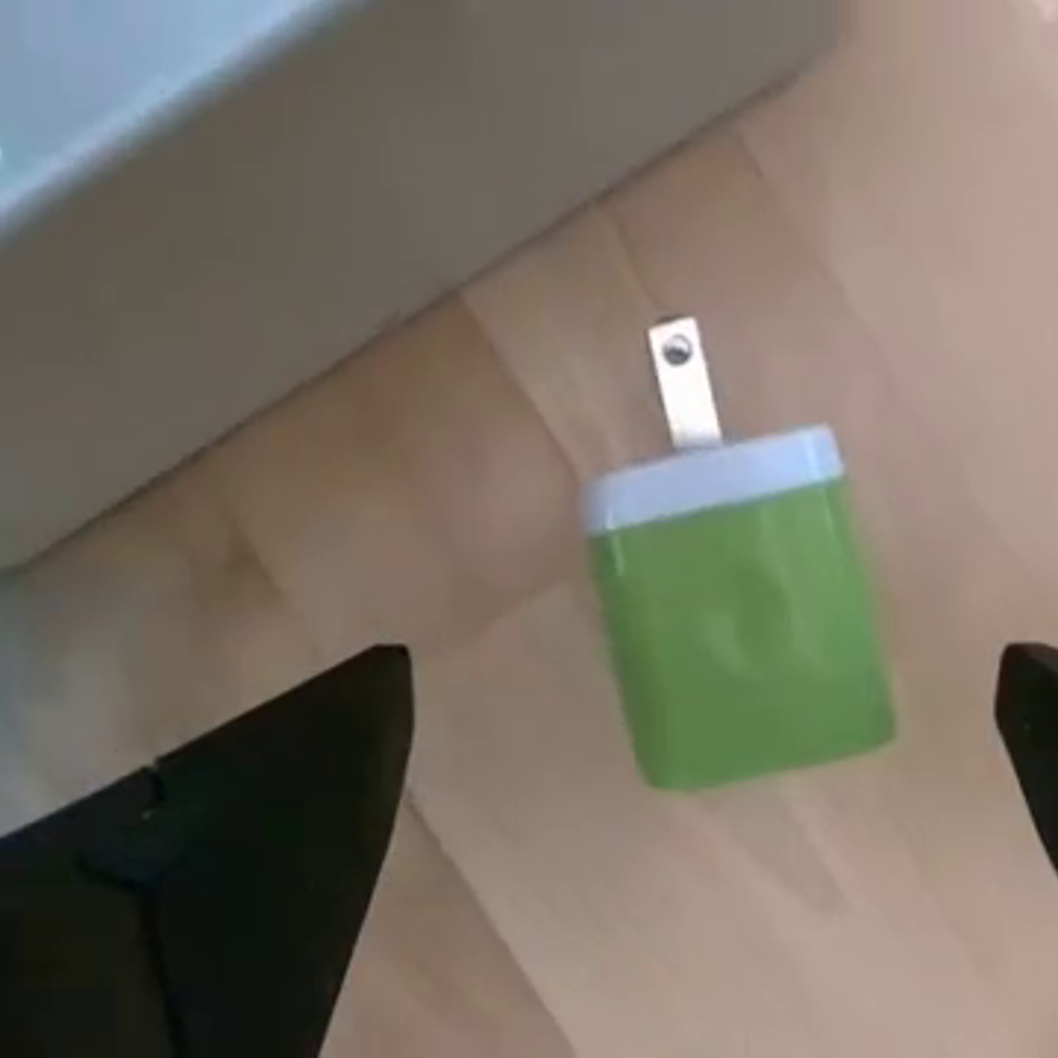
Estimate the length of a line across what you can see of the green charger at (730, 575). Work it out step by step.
Actual span ≈ 6.5 cm
Edge pixels: (674, 318), (774, 771)
Span in pixels = √((774 − 674)² + (771 − 318)²) = 464 px
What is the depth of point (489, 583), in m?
0.14
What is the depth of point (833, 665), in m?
0.11
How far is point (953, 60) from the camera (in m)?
0.14
